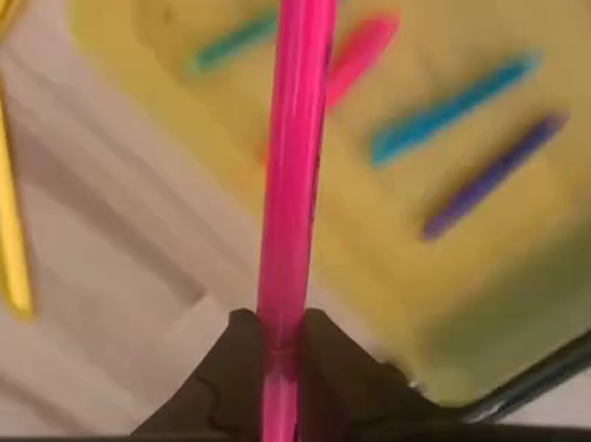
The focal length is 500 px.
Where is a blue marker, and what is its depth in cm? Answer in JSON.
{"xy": [414, 130], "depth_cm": 24.5}
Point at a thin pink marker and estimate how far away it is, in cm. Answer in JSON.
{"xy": [308, 8], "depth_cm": 8.1}
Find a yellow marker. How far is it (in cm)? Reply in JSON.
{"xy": [11, 254], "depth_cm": 26.8}
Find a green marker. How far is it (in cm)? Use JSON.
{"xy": [256, 31], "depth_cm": 22.8}
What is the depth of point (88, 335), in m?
0.303
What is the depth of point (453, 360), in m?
0.271
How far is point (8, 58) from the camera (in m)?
0.232
